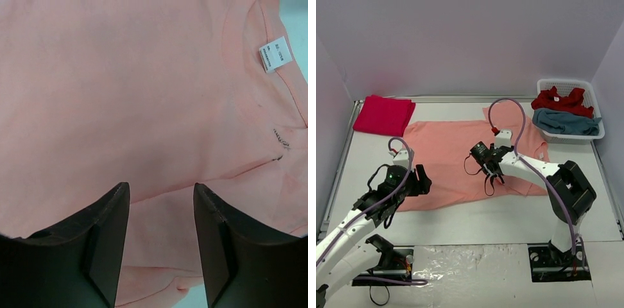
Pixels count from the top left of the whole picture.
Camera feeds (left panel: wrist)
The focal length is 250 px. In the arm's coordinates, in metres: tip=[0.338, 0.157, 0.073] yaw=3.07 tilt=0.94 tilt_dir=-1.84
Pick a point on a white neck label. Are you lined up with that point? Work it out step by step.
White neck label: at (275, 54)
Spot straight below the gripper: (141, 182)
Offset right in the image ~ 0.127 m
Offset up in the image ~ 0.119 m
Image right, in the arm's axes = (cos(yaw), sin(yaw)) = (cos(3.07), sin(3.07)) = (-0.997, 0.072)
Image up, in the arm's axes = (-sin(yaw), cos(yaw)) = (-0.072, -0.997)
Move = offset right * image right + offset up * image up = 0.127 * (-0.997, 0.072) + 0.119 * (-0.072, -0.997) = (-0.135, -0.109) m
Goal = tip + move = (0.338, 0.157) + (-0.135, -0.109) = (0.203, 0.048) m
Distance to move = sqrt((-0.135)**2 + (-0.109)**2) = 0.174 m
Lined up (within 0.02 m)? 0.174 >= 0.02, so no
